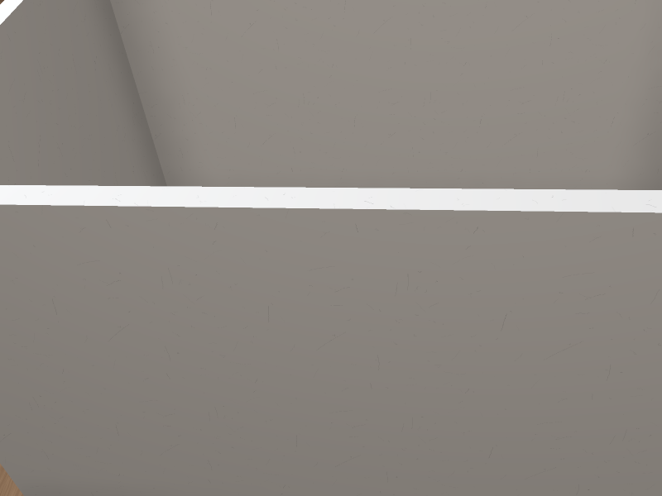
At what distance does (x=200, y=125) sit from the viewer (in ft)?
1.735

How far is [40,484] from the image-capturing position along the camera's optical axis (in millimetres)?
392

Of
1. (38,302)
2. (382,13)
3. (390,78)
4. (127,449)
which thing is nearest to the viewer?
(38,302)

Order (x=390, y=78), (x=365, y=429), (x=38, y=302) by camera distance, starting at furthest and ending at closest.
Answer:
(x=390, y=78) > (x=365, y=429) > (x=38, y=302)

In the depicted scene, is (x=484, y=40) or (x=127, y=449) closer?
(x=127, y=449)

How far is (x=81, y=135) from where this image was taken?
1.436 ft

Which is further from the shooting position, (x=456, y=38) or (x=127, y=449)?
(x=456, y=38)

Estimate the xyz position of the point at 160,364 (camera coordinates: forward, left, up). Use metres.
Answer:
(0.305, 0.069, -0.047)

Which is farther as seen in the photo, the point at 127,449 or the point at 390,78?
the point at 390,78

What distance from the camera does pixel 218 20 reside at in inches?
18.54

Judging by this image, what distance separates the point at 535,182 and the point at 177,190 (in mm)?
339

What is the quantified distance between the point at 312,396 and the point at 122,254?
3.88 inches

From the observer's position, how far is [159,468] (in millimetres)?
365

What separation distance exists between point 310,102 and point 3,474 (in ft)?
3.035

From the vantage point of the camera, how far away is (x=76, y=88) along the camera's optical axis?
0.431m

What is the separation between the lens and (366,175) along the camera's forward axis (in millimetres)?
541

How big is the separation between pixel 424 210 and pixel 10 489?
43.38 inches

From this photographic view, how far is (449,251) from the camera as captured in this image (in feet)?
0.793

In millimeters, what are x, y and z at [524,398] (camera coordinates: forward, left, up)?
(290, -75, -58)

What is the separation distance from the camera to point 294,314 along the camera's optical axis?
0.895ft

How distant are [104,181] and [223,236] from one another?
0.805 feet

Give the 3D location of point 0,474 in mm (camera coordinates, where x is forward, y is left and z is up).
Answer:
(1152, 508, -349)

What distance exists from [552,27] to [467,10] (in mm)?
51
